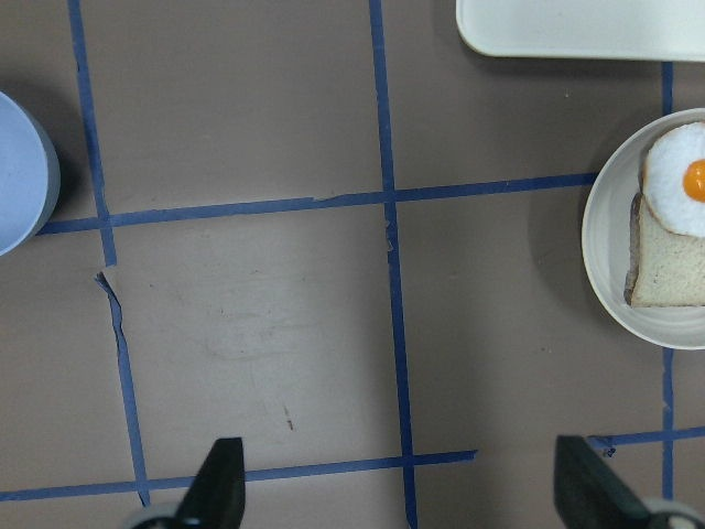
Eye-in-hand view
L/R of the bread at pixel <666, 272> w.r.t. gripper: right
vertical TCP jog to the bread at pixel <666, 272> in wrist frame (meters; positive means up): 0.021
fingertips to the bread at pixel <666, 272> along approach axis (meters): 0.276
